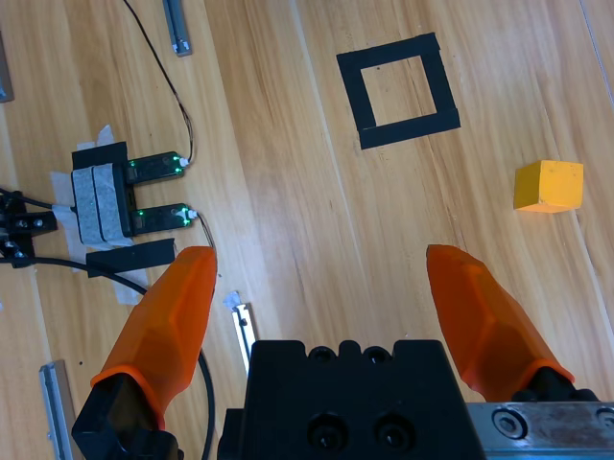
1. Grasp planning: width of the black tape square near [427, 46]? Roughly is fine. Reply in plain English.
The real-world width of the black tape square near [427, 46] is close to 101 millimetres.
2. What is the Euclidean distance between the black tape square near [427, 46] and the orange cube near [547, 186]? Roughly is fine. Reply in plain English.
The distance of the black tape square near [427, 46] from the orange cube near [547, 186] is about 181 millimetres.
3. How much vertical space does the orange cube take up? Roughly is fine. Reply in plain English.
As it sits, the orange cube is 39 millimetres tall.
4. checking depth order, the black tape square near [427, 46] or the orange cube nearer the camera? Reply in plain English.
Of the orange cube and the black tape square near [427, 46], the one nearer the lens is the orange cube.
